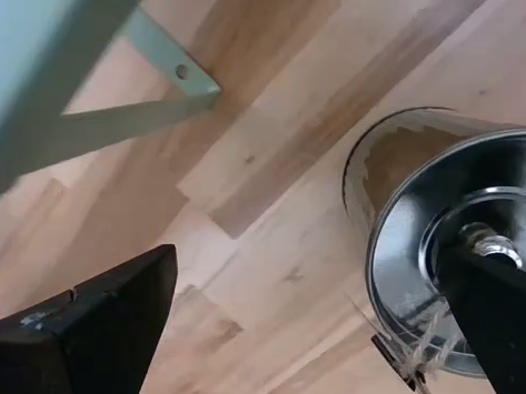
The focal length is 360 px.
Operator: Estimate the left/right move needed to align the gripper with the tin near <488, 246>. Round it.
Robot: Looks like 5 centimetres to the right.
